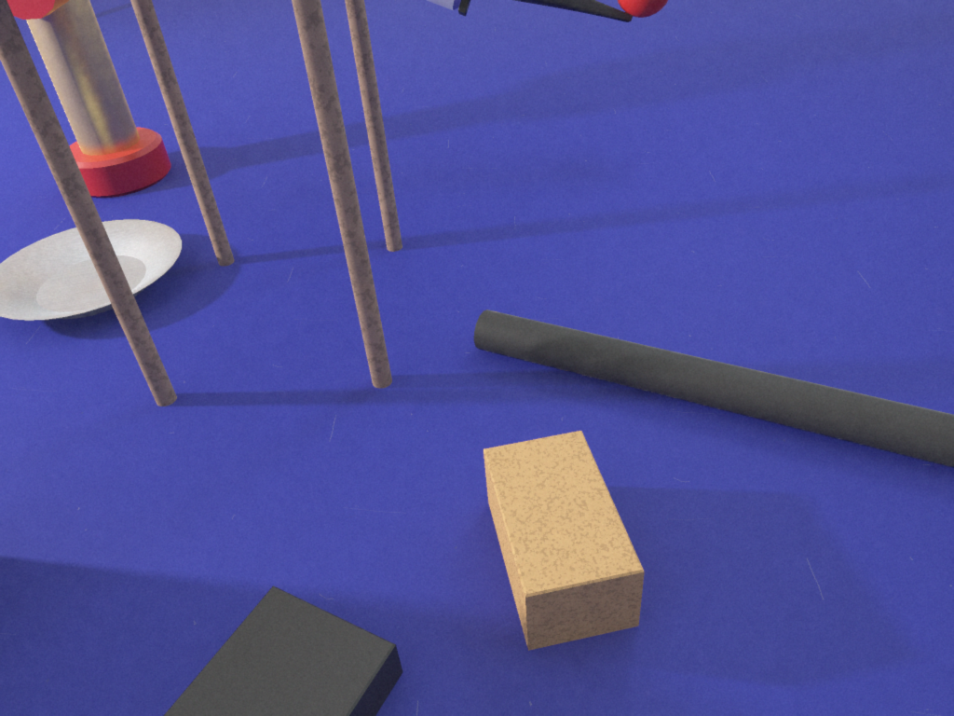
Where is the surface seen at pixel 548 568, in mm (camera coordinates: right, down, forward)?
(28, 82, 290)

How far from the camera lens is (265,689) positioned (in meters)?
0.28

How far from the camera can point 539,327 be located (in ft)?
1.43

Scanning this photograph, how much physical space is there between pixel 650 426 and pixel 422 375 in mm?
138

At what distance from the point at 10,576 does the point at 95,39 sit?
481mm

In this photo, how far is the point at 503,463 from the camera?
336 mm

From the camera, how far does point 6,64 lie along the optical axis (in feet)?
1.06

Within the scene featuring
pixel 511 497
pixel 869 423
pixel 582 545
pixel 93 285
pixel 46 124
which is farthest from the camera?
pixel 93 285

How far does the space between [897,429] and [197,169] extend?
18.25 inches

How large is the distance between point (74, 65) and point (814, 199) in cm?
62.0

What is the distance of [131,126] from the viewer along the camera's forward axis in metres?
0.69

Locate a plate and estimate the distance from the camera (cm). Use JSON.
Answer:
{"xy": [71, 273], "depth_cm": 57.4}

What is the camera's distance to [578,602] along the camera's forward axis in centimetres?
29.1

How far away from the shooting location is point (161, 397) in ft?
1.45

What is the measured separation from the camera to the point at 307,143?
0.76 metres

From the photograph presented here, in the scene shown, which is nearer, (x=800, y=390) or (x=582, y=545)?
(x=582, y=545)

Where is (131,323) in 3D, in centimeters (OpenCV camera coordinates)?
(-18.9, -1.9, 40.9)

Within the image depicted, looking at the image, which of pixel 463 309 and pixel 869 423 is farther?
pixel 463 309
